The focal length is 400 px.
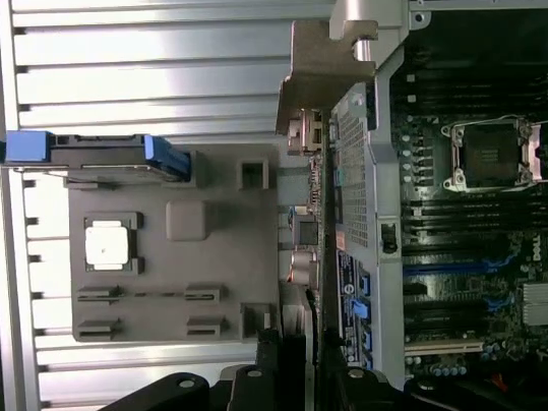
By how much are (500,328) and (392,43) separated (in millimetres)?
326

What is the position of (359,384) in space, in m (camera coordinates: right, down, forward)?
(0.022, 0.046, 0.100)

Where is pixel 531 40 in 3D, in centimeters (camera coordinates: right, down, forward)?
(22.0, -14.1, 34.0)

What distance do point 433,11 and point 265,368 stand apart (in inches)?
10.22

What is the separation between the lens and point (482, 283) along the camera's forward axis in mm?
417

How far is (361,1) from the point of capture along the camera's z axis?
10.43 inches

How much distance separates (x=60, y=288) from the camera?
0.429 metres

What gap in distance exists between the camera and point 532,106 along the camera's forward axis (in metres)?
0.415

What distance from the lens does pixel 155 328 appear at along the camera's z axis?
42.3cm

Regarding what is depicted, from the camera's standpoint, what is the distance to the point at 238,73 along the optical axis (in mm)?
431

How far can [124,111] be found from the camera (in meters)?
0.430

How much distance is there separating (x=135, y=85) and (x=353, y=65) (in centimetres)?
37.4

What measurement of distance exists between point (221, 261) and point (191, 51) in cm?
22.6

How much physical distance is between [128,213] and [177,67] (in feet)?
0.533

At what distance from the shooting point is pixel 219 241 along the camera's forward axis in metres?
0.427

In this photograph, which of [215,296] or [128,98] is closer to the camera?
[215,296]

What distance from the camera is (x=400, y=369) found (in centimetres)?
26.4

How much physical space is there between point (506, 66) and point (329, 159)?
0.205 metres

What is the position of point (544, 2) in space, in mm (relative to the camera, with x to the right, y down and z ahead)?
(181, -136, 268)

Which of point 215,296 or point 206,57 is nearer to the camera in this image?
point 215,296
